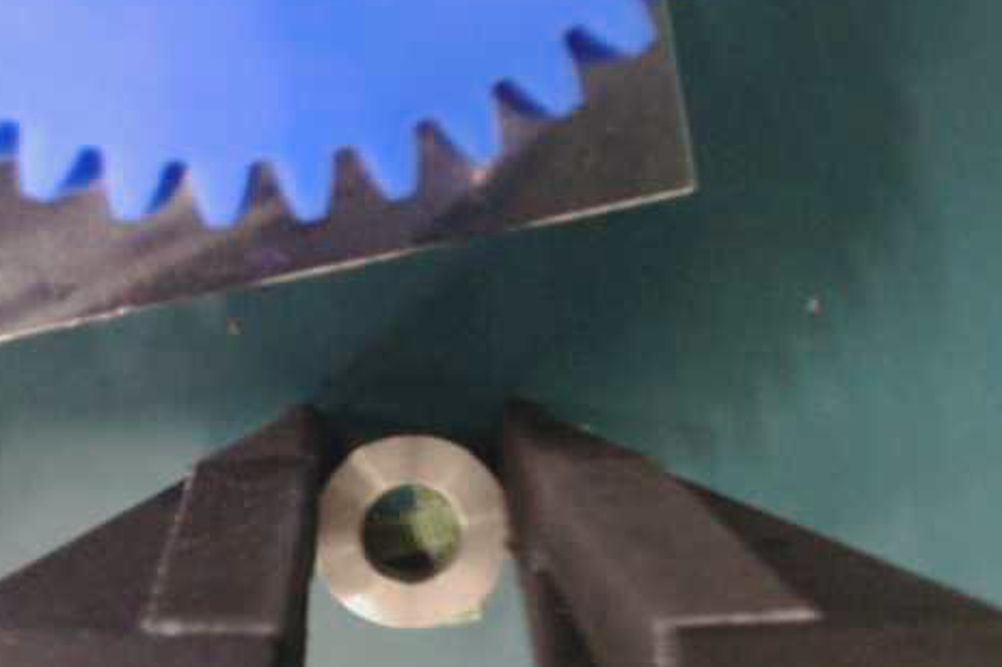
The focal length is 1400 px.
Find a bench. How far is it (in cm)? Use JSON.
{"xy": [849, 301], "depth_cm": 16.6}
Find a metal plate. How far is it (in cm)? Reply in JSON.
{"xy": [74, 301], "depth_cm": 14.1}
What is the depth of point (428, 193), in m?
0.140
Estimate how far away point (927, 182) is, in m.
0.163
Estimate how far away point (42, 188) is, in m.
0.099
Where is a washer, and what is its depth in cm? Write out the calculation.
Position in the image: (411, 532)
Edges: (413, 437), (413, 627)
Apparent size = 627 - 437 = 190 px
Actual size ≈ 2.3 cm
Depth = focal length × actual size / apparent size = 1400 × 2.3 / 190 = 16.9 cm
